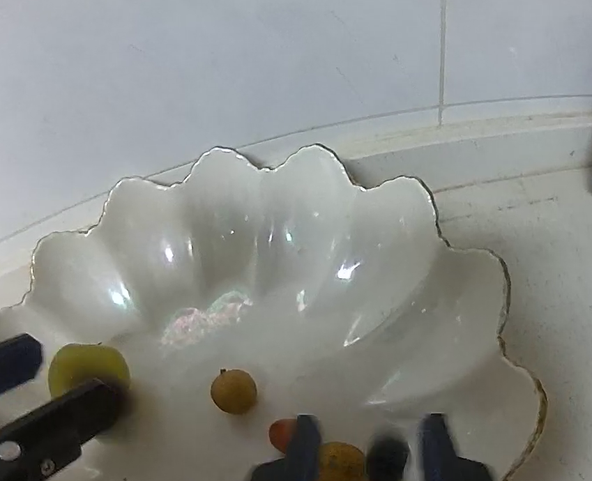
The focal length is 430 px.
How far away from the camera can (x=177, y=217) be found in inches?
10.34

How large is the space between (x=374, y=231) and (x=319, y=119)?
9.5cm

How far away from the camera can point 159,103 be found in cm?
24.5

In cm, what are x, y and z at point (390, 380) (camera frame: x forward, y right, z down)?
(19.4, 4.4, 6.7)

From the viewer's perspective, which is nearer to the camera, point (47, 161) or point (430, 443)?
point (430, 443)

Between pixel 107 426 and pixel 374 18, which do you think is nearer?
pixel 107 426

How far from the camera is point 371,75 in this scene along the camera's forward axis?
0.254m

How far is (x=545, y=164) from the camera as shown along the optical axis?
0.298 m

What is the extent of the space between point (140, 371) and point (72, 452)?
0.449 feet

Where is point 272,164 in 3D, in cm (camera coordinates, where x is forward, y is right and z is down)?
(28.5, -1.7, -5.1)

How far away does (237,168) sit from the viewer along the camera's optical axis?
0.257 metres

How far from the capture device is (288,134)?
0.276 metres

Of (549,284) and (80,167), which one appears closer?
(549,284)

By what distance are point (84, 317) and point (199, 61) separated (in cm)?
16.7

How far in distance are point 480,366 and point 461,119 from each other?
192 millimetres

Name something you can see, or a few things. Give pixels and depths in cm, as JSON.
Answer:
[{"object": "blurred blueberry", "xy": [388, 460], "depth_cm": 16.2}]

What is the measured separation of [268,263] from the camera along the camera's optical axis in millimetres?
257

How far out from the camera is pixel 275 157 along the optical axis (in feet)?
0.932
